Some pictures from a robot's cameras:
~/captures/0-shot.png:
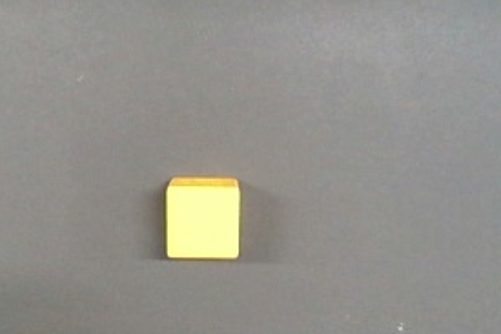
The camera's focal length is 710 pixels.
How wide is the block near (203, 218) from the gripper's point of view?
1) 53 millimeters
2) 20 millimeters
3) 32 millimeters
1)
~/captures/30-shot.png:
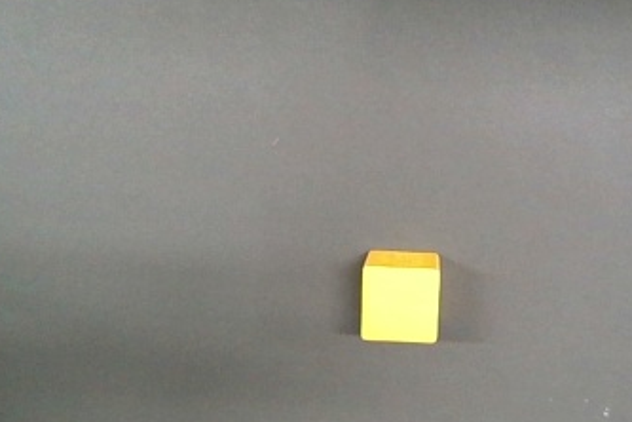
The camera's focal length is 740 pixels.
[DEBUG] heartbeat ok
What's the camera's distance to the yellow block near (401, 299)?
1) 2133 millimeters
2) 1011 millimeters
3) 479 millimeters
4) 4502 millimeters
3)
